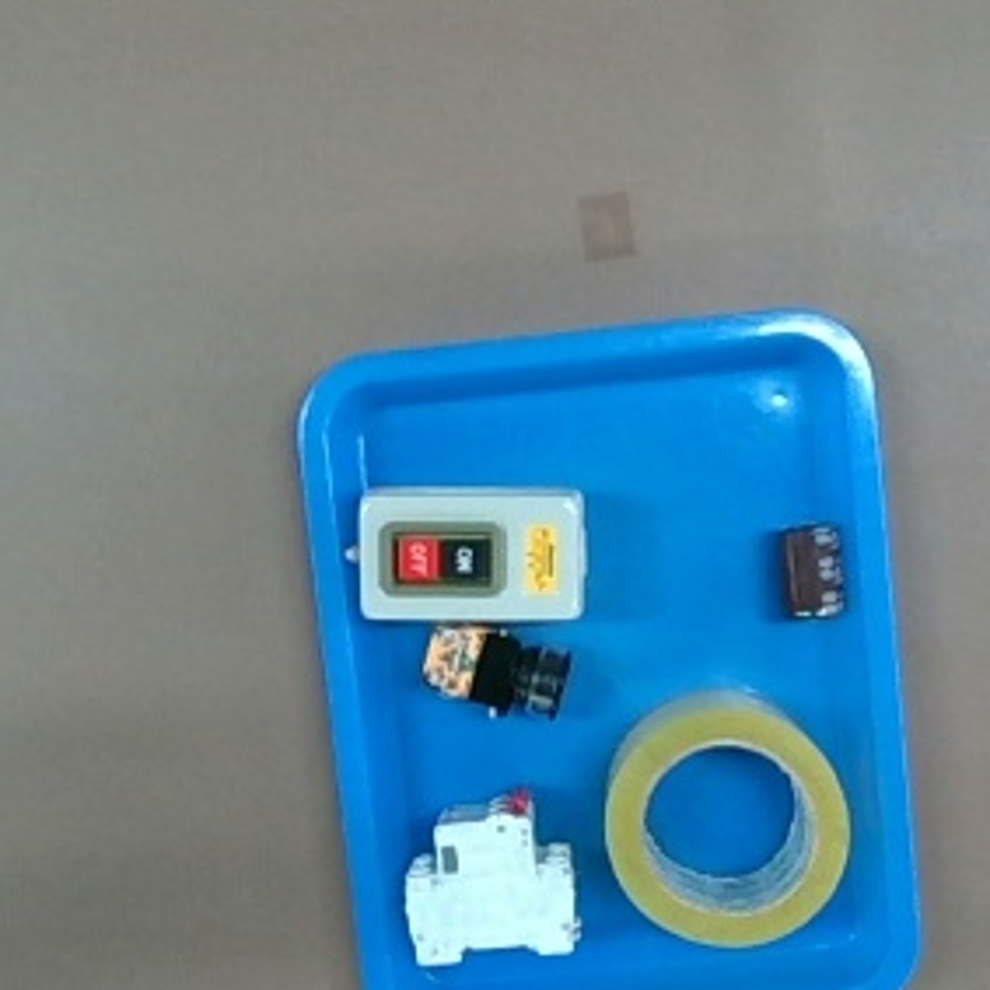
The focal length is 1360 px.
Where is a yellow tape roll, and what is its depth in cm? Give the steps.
Position in the image: (760, 904)
Edges: (727, 690), (727, 946)
Span in pixels = 946 - 690 = 256 px
Physical span ~ 11.9 cm
Depth = focal length * physical span / span in pixels = 1360 * 11.9 / 256 = 63.2 cm
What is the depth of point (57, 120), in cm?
63.5
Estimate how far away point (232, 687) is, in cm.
66.0
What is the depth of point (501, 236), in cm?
63.8
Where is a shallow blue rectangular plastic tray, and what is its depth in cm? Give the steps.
Position in the image: (708, 439)
Edges: (329, 712), (896, 654)
Span in pixels = sqrt((896 - 329)**2 + (712 - 654)**2) = 570 px
Physical span ~ 26.5 cm
Depth = focal length * physical span / span in pixels = 1360 * 26.5 / 570 = 63.2 cm
